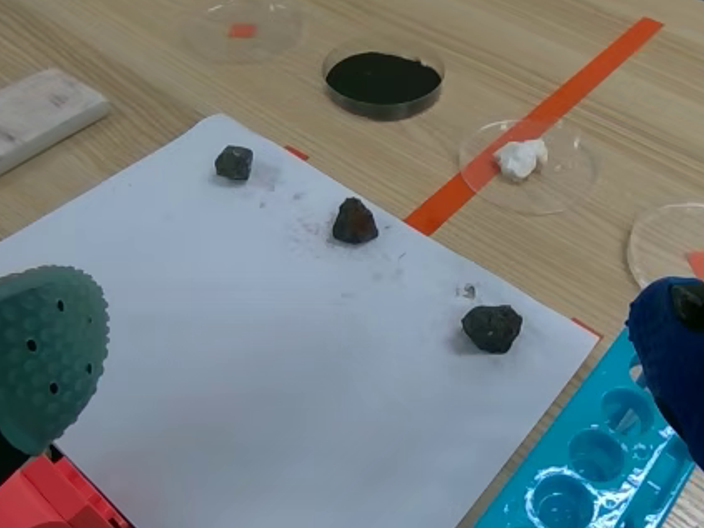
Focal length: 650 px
The actual distance between the point at column 450, row 397 and the point at column 285, row 333 is close to 92 millimeters.
The actual distance between the point at column 20, row 310 and the point at column 453, row 375 is close to 251 millimeters.
The actual distance between the point at column 528, row 333 and the point at column 210, row 337 is close to 165 millimeters.
The depth of the point at column 450, row 397 is 313 millimeters.
Looking at the point at column 20, row 310 and the point at column 528, row 333, what sits nearer the lens is the point at column 20, row 310.
